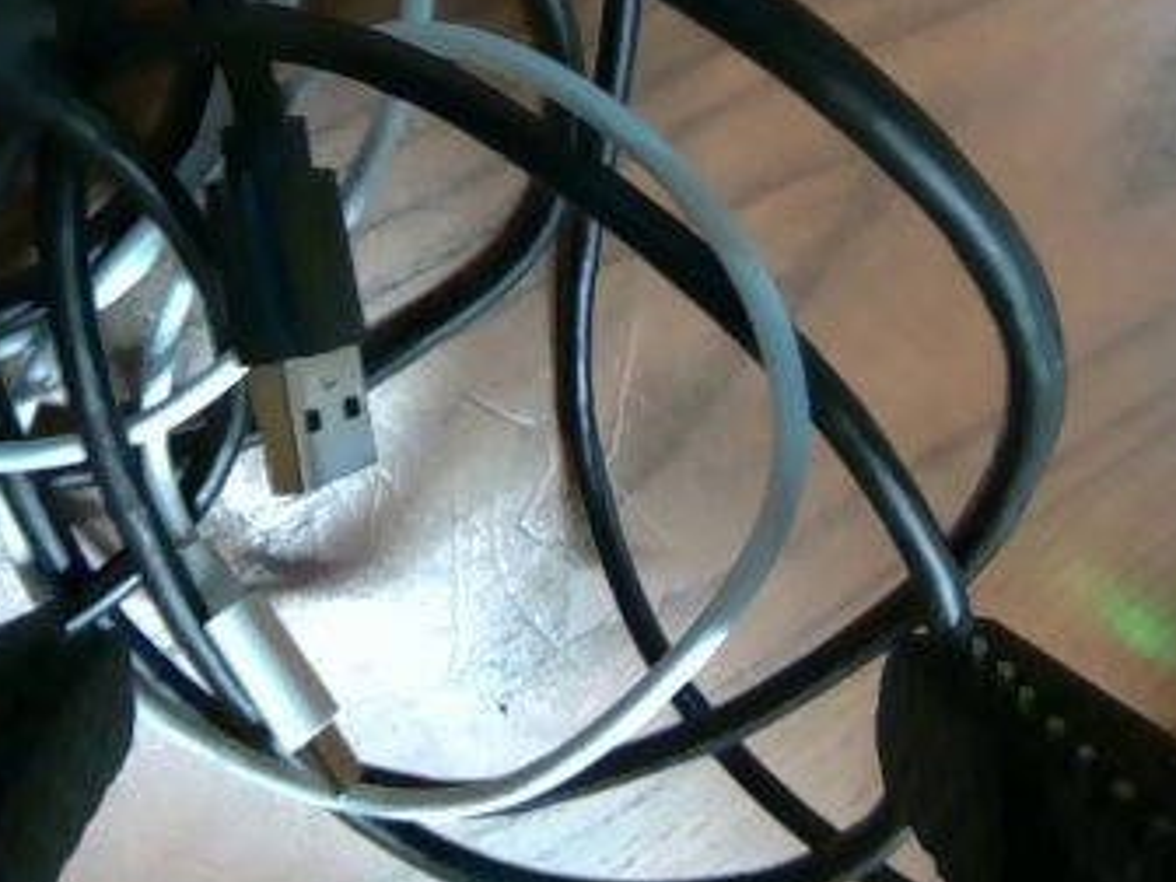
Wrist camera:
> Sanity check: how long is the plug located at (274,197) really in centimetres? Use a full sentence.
Measured along its longest side, the plug located at (274,197) is about 3.5 cm.
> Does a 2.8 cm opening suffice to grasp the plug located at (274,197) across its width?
yes
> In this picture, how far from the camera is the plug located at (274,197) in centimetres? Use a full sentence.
Looking through the camera, the plug located at (274,197) is about 10.3 cm away.
